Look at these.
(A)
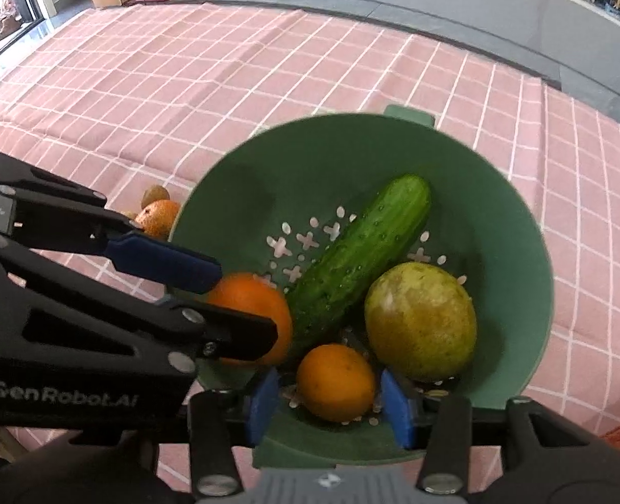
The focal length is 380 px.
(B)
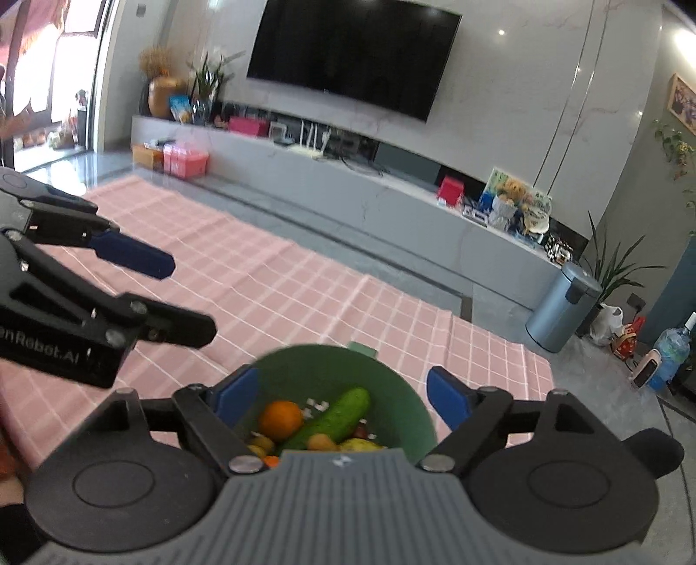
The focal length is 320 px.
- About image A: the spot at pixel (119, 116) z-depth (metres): 0.376
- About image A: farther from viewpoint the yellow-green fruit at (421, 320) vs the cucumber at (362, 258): cucumber
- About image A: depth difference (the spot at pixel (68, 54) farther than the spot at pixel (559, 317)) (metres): 0.263
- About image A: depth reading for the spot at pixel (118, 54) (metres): 0.466
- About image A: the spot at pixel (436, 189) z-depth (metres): 0.238
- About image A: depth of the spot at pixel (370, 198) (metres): 0.268
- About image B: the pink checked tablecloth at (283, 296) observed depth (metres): 0.519
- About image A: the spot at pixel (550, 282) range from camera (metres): 0.163
